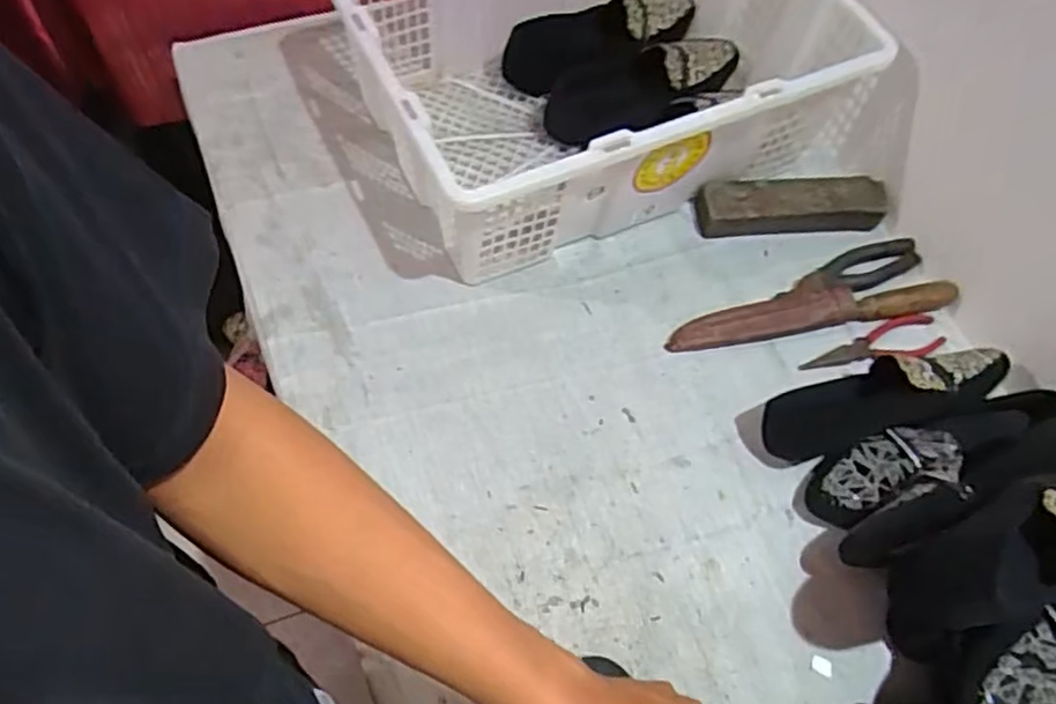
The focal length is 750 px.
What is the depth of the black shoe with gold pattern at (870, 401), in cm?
70.3
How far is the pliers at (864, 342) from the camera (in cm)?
76.9
